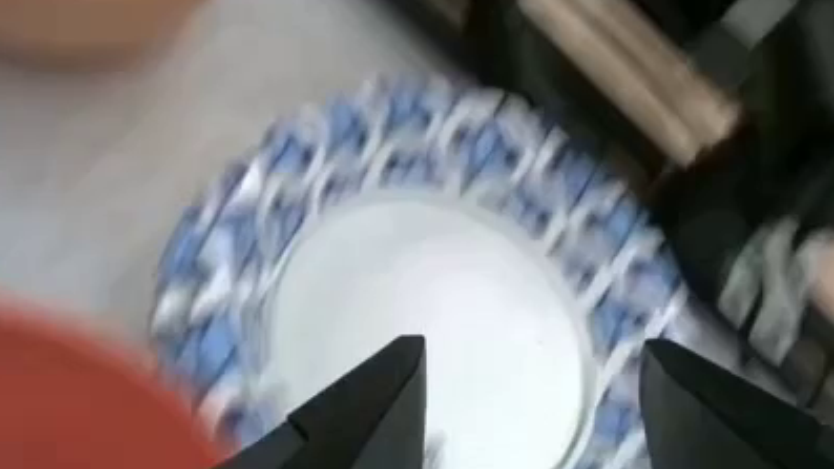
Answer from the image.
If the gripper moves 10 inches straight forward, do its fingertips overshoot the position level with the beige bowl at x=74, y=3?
Yes.
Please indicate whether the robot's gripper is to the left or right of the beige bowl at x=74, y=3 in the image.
right
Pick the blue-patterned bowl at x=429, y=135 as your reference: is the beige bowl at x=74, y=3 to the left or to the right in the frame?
left
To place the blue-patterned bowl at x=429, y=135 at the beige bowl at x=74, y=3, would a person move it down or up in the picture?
up
